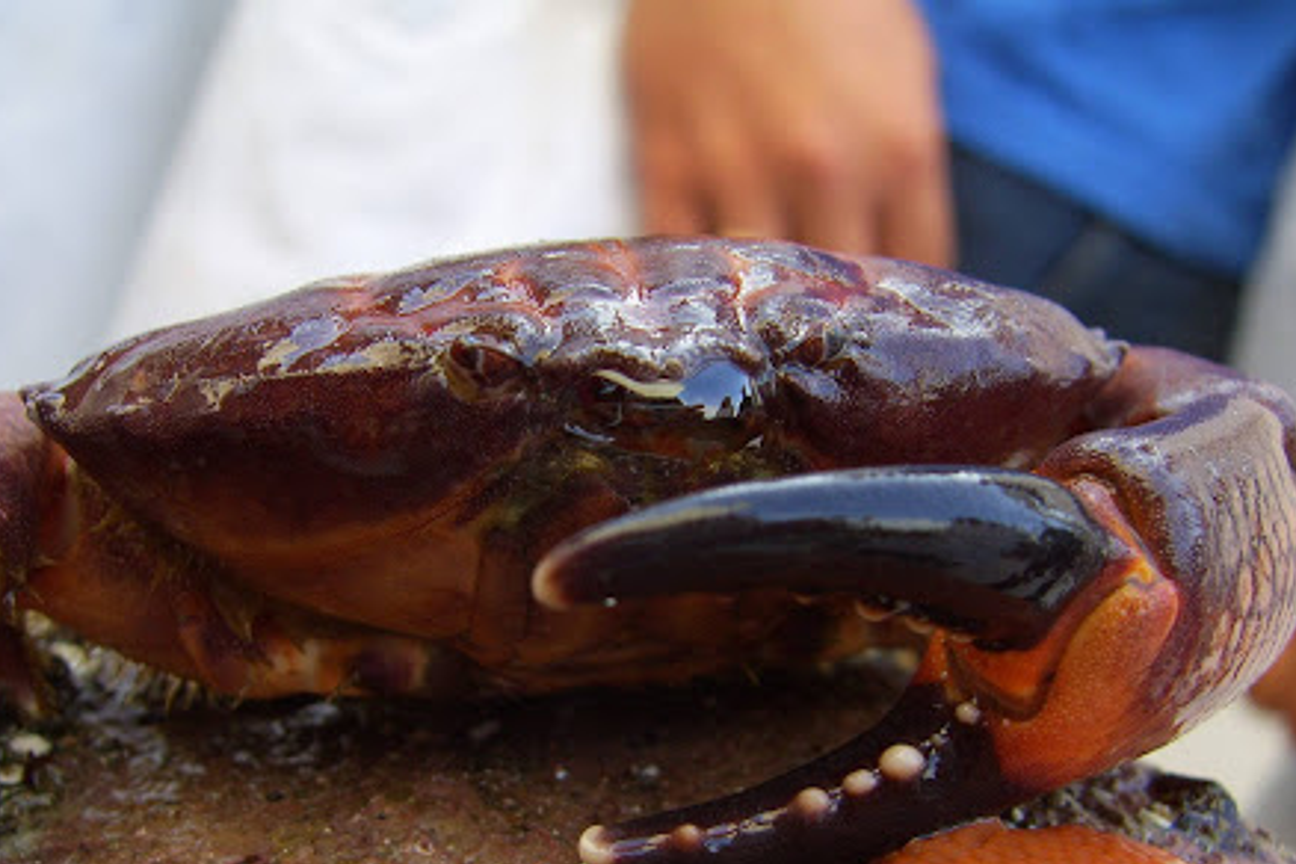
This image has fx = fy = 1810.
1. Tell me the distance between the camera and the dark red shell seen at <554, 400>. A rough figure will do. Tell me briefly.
17 cm or so.
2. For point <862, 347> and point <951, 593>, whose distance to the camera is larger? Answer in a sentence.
The farther one is point <862, 347>.
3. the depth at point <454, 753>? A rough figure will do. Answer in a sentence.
I'd estimate 20 cm.
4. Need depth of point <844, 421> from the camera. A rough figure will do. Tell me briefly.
18 cm or so.
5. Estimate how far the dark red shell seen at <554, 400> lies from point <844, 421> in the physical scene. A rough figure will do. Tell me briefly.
Straight line: 3 cm.
